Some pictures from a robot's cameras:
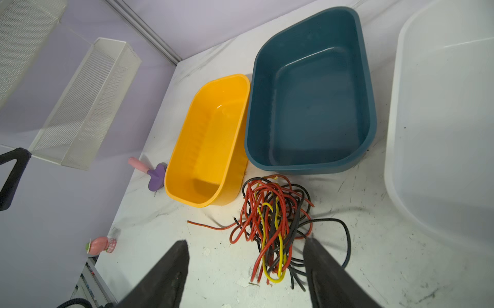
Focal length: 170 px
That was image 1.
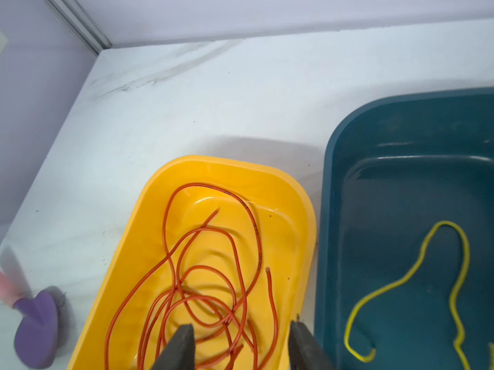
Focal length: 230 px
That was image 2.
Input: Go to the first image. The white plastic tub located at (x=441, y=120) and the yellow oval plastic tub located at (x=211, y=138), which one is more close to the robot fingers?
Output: The white plastic tub
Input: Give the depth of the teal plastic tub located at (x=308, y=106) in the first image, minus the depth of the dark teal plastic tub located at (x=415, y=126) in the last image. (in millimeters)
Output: 110 millimetres
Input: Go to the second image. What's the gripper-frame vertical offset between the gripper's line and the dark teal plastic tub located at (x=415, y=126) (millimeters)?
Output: Up: 53 millimetres
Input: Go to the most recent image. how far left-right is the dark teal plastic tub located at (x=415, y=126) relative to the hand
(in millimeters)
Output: Right: 146 millimetres
